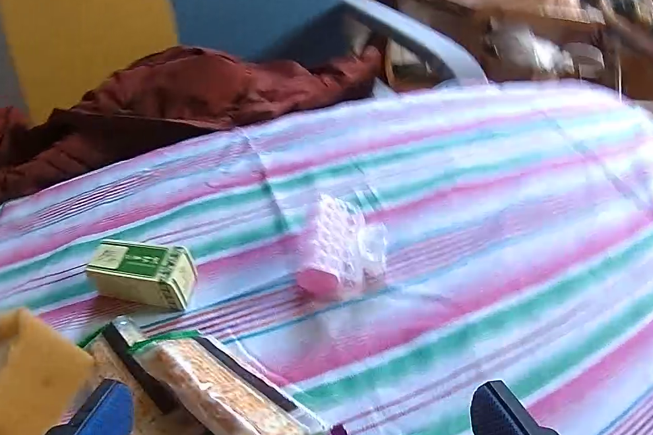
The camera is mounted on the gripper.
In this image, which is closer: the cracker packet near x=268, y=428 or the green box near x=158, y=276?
Looking at the cracker packet near x=268, y=428 and the green box near x=158, y=276, what sits nearer the lens is the cracker packet.
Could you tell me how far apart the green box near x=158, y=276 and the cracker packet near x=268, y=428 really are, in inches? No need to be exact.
Straight-line distance, the green box near x=158, y=276 to the cracker packet near x=268, y=428: 5 in.
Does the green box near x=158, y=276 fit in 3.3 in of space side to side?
Yep.
